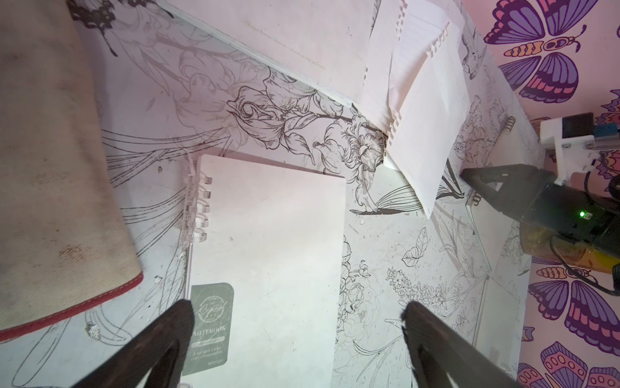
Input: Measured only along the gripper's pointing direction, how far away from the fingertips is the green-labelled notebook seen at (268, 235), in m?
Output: Around 0.090 m.
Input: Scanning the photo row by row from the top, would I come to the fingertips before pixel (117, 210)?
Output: No.
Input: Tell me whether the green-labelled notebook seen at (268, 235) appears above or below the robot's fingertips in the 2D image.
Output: Above.
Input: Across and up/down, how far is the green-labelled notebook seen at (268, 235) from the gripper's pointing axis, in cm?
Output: 2.7 cm left, then 3.0 cm down.
